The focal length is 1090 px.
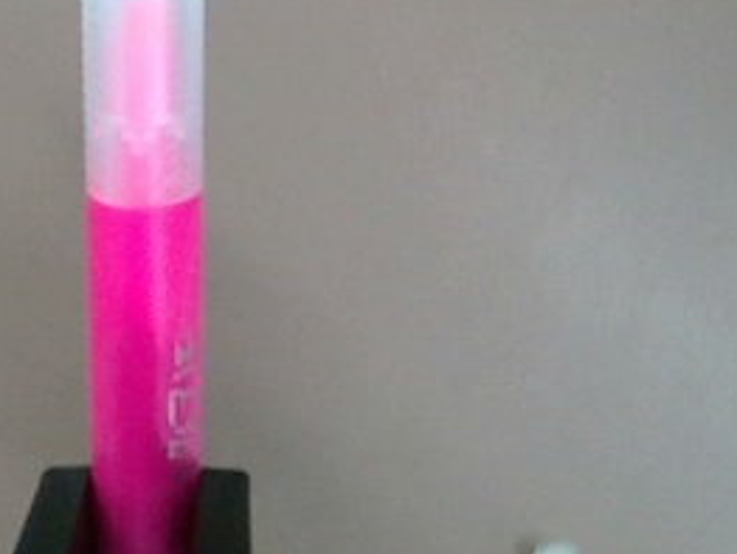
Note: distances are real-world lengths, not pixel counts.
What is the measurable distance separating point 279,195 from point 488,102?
0.265ft

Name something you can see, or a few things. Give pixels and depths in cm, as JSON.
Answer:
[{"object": "magenta-pink pen", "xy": [144, 307], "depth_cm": 13.8}]

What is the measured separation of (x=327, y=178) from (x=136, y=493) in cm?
24.3

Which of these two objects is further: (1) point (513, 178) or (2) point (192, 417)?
(1) point (513, 178)

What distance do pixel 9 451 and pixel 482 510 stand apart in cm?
17.9

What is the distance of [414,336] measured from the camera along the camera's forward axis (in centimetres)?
40.7

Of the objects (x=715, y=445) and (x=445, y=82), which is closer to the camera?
(x=445, y=82)

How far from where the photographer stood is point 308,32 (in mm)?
364

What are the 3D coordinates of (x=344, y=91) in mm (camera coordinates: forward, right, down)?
(373, -8, -64)

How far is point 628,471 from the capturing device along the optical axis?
448 mm

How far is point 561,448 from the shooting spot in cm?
43.7

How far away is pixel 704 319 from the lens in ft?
1.436

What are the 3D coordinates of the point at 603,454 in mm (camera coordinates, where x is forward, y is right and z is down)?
(443, 88, 66)

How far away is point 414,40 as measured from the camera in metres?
0.375

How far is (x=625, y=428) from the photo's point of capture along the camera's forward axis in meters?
0.442

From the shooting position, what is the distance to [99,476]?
0.149m

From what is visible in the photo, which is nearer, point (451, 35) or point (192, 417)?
point (192, 417)
